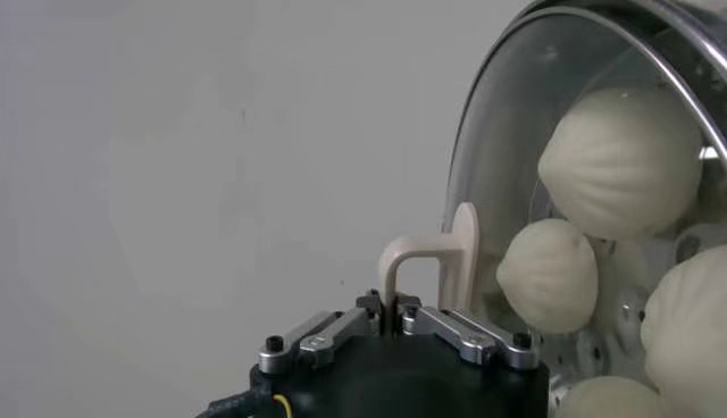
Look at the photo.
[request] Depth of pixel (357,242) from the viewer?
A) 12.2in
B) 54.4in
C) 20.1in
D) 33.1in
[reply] C
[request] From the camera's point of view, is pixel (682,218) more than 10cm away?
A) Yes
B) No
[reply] A
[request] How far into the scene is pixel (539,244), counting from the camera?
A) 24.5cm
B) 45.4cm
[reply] A
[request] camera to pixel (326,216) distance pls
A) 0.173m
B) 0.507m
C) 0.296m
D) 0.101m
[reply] B
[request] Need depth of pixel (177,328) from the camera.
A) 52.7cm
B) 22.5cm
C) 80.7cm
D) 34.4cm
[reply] A
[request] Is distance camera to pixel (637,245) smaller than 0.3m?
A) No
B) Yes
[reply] B
